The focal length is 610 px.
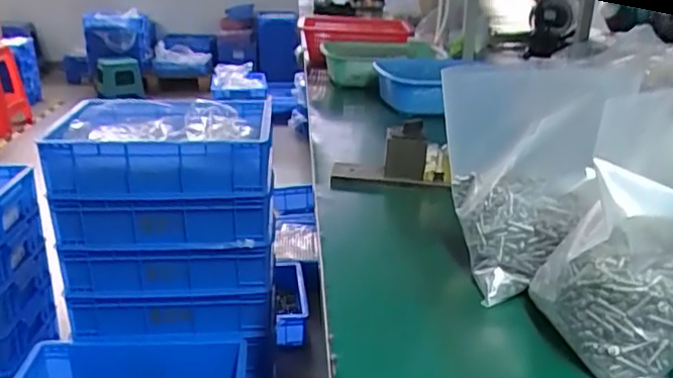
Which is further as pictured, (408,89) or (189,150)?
(408,89)

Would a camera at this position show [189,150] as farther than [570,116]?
Yes

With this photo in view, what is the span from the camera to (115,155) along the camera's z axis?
3.507ft

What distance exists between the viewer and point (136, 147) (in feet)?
3.459

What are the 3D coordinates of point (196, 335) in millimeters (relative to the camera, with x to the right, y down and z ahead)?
(-274, 286, 1187)

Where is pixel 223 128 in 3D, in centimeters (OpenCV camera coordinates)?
(-21.4, -11.4, 115.1)

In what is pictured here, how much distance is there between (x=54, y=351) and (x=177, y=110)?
524 millimetres

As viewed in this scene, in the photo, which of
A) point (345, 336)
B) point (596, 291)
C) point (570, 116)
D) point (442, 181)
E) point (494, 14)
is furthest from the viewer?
point (494, 14)

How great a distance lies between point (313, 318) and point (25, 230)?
757 millimetres

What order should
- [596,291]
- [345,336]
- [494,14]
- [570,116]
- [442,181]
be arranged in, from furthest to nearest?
[494,14] > [442,181] > [345,336] > [570,116] > [596,291]

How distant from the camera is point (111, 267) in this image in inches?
45.17

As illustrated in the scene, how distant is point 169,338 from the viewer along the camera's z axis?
3.921 ft

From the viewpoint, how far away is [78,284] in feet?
3.732

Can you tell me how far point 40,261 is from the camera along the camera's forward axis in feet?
5.120

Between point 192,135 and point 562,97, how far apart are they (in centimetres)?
82.3

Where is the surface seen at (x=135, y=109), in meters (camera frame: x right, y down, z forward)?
(-0.422, -0.167, 1.276)

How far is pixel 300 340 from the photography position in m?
1.655

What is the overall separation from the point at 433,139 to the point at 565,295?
336mm

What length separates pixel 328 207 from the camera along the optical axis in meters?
0.795

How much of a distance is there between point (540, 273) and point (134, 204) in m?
0.786

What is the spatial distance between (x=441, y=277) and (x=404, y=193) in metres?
0.179

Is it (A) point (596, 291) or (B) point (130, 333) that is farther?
(B) point (130, 333)

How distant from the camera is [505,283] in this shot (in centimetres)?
57.0
